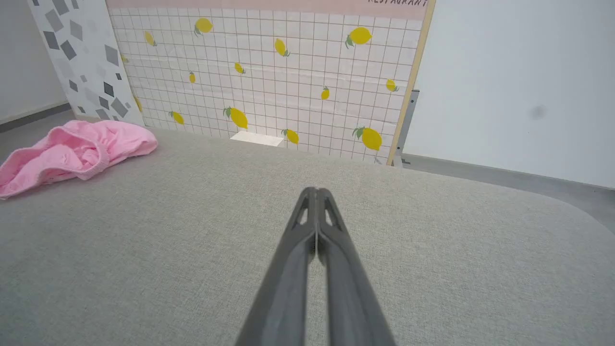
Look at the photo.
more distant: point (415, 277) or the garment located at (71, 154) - The garment located at (71, 154).
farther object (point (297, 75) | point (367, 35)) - Point (297, 75).
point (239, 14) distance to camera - 83 cm.
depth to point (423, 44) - 74 cm.
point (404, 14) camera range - 71 cm.
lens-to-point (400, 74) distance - 80 cm.
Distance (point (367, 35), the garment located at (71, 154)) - 81 cm.
